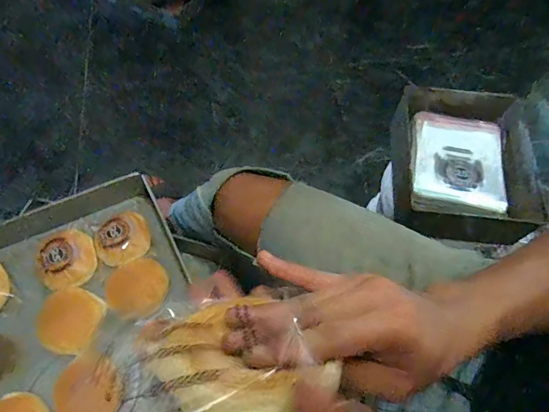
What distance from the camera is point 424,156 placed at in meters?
0.705

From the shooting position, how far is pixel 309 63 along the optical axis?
2.720ft

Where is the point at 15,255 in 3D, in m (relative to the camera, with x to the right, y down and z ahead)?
(-0.496, 0.095, 0.762)

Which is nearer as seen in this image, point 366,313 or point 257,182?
point 366,313

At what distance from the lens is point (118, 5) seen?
145.7 centimetres

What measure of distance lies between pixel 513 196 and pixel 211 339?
0.748 meters

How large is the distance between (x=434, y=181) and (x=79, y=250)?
639 millimetres

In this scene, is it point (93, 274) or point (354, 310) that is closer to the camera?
point (354, 310)

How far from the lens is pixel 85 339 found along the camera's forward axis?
66.8 cm

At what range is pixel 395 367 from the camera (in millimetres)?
256

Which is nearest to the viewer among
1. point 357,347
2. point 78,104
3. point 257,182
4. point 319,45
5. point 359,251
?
point 357,347

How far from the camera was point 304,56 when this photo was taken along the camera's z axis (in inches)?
32.45

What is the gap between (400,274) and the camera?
18.93 inches

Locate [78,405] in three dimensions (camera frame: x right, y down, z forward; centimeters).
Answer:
(-30.8, 31.3, 62.6)

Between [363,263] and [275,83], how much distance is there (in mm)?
565

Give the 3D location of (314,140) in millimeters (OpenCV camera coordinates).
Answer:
(103, -168, 1020)

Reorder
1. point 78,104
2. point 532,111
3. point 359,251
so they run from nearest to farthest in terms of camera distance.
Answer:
1. point 359,251
2. point 532,111
3. point 78,104

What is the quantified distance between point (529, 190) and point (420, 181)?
264 mm

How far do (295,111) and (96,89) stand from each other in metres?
0.609

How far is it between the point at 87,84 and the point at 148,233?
65.9cm

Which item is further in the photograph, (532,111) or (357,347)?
(532,111)

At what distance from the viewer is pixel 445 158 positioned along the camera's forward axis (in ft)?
2.341

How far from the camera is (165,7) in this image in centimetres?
143.7
